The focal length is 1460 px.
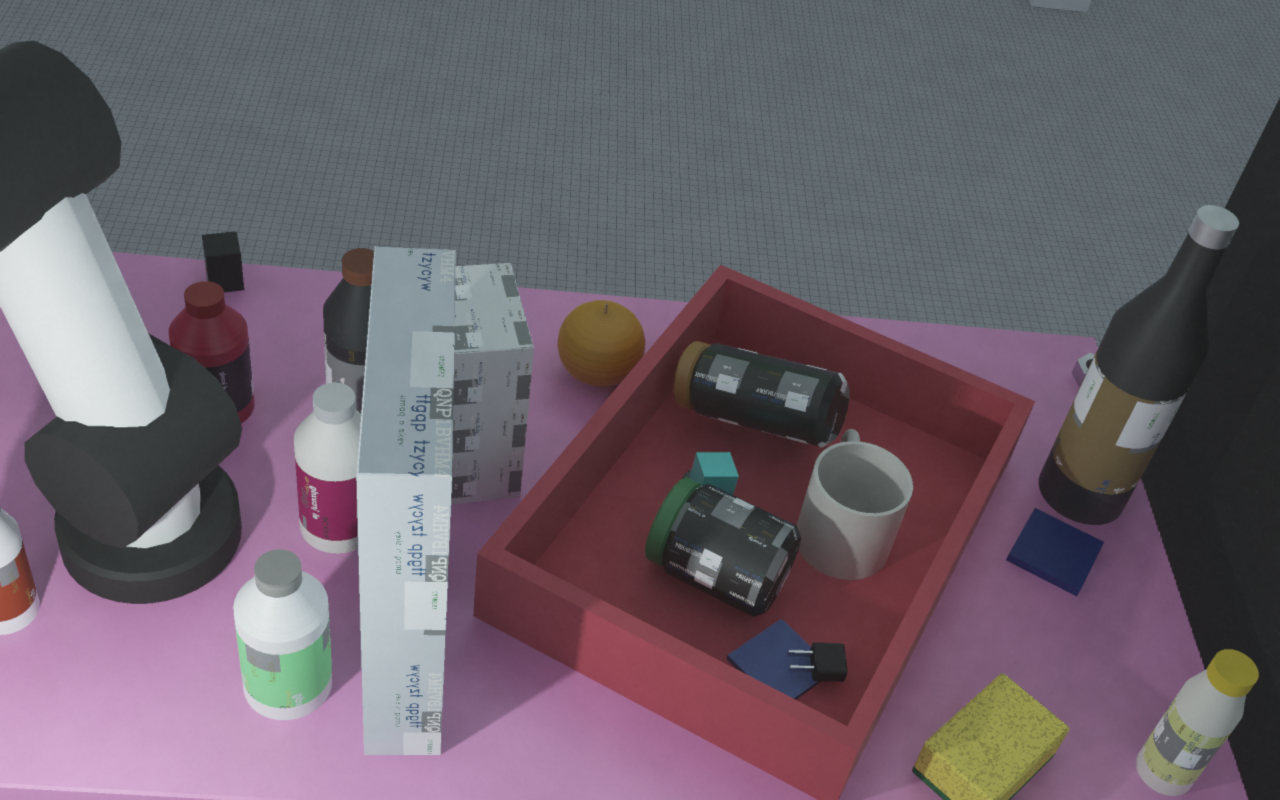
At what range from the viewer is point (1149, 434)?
116.8 centimetres

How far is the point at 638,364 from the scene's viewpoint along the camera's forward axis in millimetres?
1210

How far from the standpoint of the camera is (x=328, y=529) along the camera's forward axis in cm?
110.9

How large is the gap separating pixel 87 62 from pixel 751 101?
1223mm

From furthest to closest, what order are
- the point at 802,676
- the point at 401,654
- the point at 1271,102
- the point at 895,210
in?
1. the point at 1271,102
2. the point at 895,210
3. the point at 802,676
4. the point at 401,654

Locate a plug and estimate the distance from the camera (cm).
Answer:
[823, 662], 108.0 cm

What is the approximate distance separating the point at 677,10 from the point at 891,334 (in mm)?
1791

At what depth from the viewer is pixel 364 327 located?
1133mm

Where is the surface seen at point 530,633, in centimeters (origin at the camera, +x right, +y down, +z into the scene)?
(-8.1, 17.2, 107.8)

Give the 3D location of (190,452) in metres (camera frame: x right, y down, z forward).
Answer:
(-0.315, 0.037, 1.025)

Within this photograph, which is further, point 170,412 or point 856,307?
point 856,307

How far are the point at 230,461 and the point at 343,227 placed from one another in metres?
1.27

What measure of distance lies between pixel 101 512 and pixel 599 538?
37.5cm

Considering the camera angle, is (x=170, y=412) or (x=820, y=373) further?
(x=820, y=373)

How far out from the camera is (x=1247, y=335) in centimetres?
126.6

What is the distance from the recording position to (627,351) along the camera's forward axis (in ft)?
4.11

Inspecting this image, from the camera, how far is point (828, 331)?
50.47 inches

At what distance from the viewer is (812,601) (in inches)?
45.16

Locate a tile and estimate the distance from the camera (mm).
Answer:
[775, 661], 1096 mm
